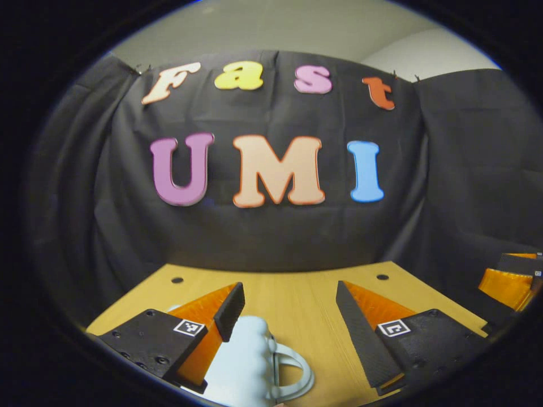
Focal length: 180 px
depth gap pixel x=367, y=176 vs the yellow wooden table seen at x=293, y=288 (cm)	9
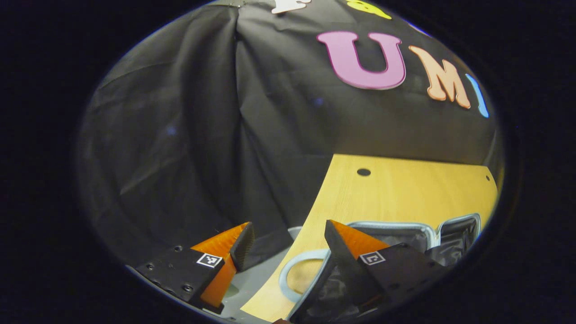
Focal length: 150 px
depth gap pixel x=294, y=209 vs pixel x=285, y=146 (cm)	26
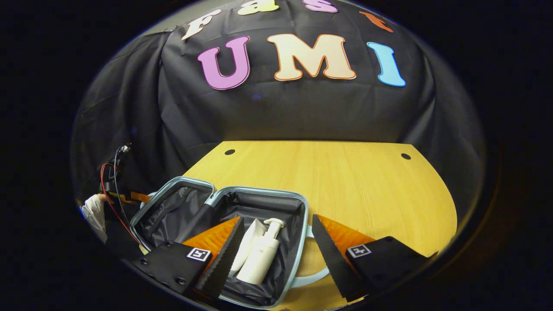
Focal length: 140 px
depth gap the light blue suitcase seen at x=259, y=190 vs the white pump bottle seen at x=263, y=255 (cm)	13
